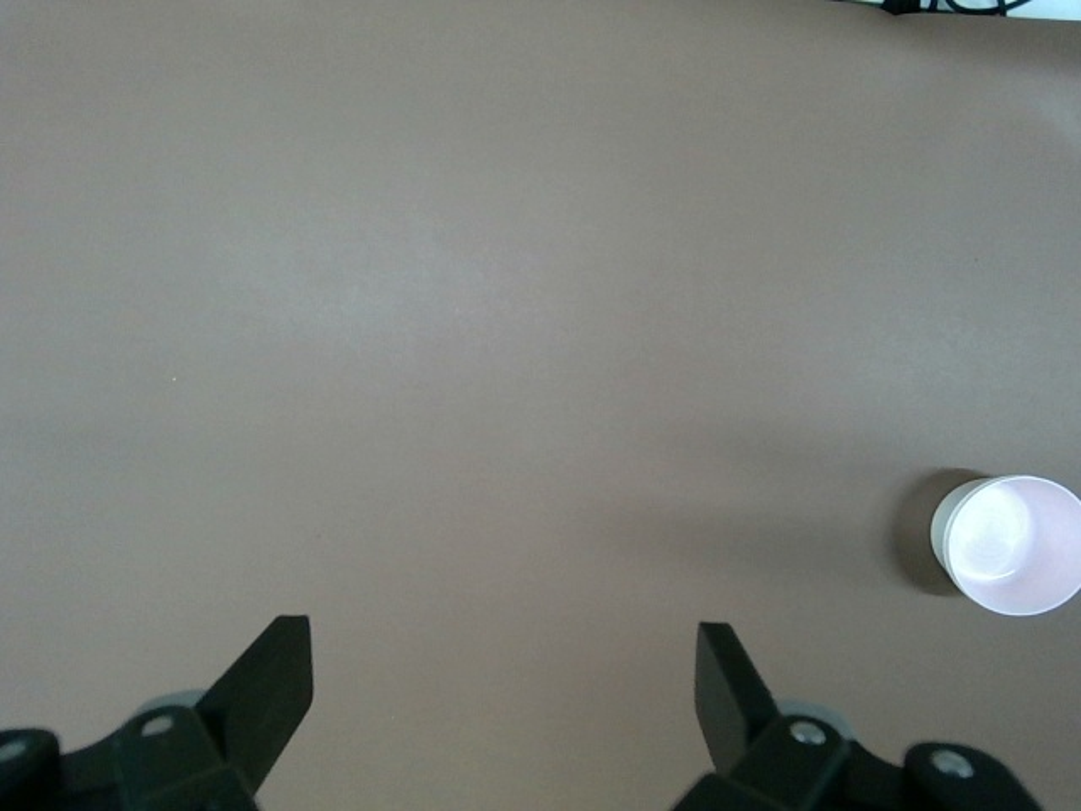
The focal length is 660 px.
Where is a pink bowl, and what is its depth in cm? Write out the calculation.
Position in the image: (1009, 543)
Edges: (1004, 477), (1004, 614)
Size in pixels = 614 − 477 = 137 px
Real size ≈ 11.8 cm
Distance from the camera = focal length × real size ÷ size in pixels = 660 × 11.8 ÷ 137 = 56.8 cm
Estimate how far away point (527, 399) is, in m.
0.617
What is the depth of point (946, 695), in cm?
60.9
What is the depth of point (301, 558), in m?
0.644
